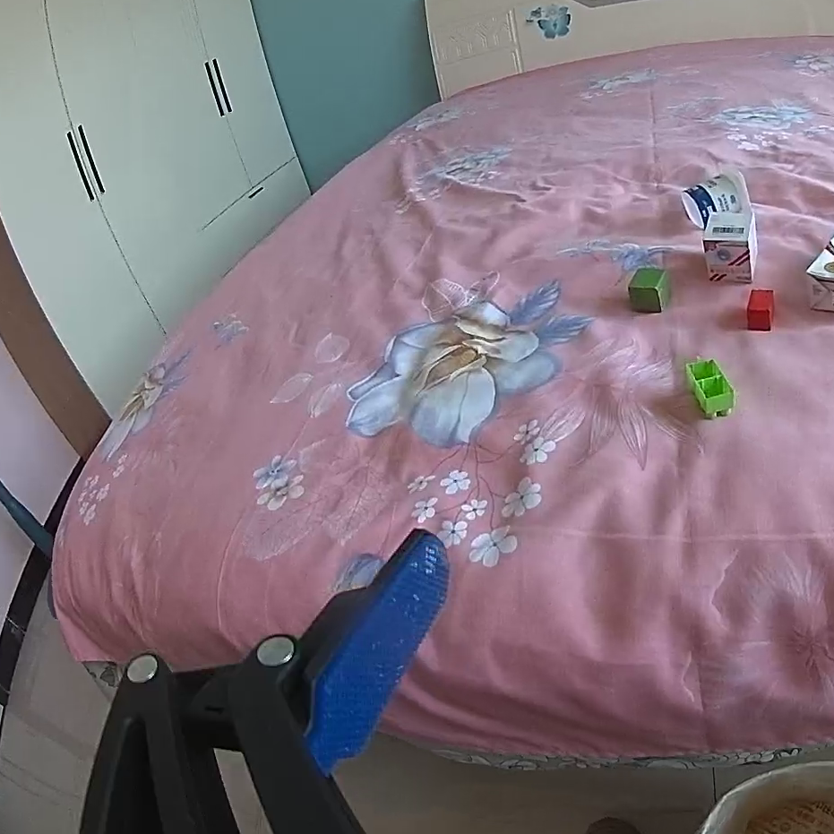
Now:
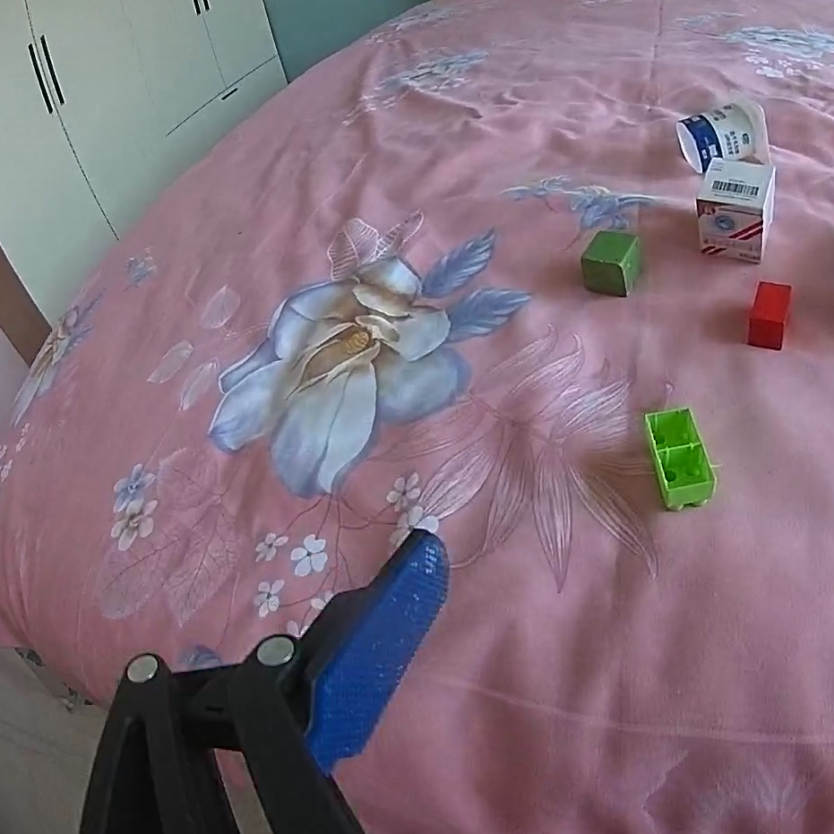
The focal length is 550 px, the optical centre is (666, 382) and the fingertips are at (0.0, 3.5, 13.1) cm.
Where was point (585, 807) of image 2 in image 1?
[671, 606]
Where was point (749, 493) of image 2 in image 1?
[757, 405]
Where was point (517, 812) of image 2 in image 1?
[622, 624]
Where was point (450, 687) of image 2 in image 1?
[571, 536]
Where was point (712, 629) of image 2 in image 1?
[743, 476]
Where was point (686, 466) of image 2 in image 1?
[716, 388]
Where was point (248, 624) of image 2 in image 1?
[408, 529]
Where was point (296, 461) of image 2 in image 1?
[436, 428]
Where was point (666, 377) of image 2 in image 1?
[695, 352]
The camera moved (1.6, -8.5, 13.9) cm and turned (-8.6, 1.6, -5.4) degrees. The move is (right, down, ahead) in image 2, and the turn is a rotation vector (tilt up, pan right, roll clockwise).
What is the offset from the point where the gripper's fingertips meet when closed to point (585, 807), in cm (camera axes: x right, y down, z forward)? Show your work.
Same point in image 1: (671, 606)
Lens distortion: too large to triangulate
Depth by eye ≈ 16.4 cm
Right of the camera ≈ -3.1 cm
Down from the camera ≈ 16.5 cm
Offset = (right, down, depth) - fingertips = (-3.1, 16.5, 16.4) - (0.0, 3.5, 13.1) = (-3.1, 13.0, 3.3) cm
Is that point where the fingertips would close? no
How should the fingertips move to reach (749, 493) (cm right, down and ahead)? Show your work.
Same point in image 1: (757, 405)
Lens distortion: small
Corrected for the turn = (757, 405) rotated by (8.6, -1.6, 5.4) degrees = (743, 330)
Shift in y = 330 - 493 = -163 px
Pixels from centre = 330 - 382 = -52 px
Depth = (focal length * move down - pixels from centre * move ahead) / shift = (550 * (-8.5) - (-52) * 13.9) / (-163) = (-4675 - (-722.8)) / (-163) = -3952.2 / (-163) = 24.2 cm
Right of the camera = (x - centre x) * depth / focal length = (749 - 666) * 24.2 / 550 = 3.7 cm
Down from the camera = (y - centre y) * depth / focal length = (493 - 382) * 24.2 / 550 = 4.9 cm
Offset = (right, down, depth) - fingertips = (3.7, 4.9, 24.2) - (0.0, 3.5, 13.1) = (3.7, 1.4, 11.1) cm
Is that point where the fingertips would close? no
